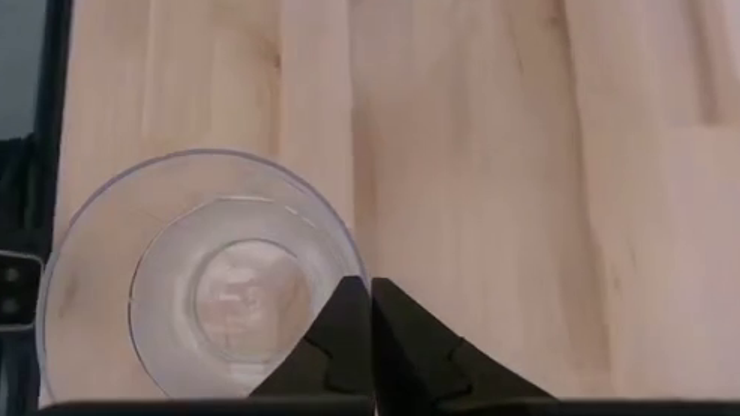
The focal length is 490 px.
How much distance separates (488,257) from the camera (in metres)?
0.29

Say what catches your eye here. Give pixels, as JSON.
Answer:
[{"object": "clear cup", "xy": [201, 289]}]

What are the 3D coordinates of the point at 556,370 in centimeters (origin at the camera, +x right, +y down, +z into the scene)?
(10.2, 9.0, 27.6)

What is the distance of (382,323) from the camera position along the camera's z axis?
0.08 metres

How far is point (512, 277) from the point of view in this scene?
28.6 cm

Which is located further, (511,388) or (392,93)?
(392,93)

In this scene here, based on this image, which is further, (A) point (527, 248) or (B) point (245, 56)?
(B) point (245, 56)

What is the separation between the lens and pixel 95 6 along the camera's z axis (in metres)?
0.33

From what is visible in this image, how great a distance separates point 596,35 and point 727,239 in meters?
0.14

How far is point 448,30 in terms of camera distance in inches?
12.50

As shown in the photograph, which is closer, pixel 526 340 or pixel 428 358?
pixel 428 358

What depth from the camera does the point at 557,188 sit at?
29.7cm

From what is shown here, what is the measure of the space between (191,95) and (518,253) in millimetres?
227

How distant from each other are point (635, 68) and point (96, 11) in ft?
1.17

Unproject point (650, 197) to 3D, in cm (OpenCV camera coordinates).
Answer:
(16.2, -0.6, 29.5)

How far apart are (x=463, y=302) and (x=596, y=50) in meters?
0.18

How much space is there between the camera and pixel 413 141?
0.30 m

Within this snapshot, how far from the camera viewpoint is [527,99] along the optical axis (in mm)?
308
